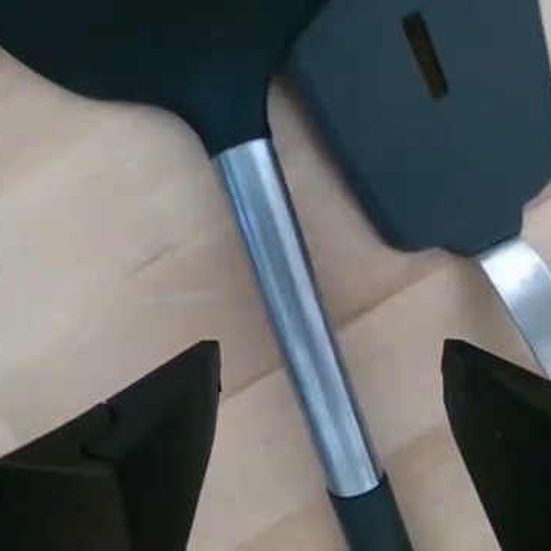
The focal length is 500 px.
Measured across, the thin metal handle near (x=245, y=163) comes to 0.6 in.
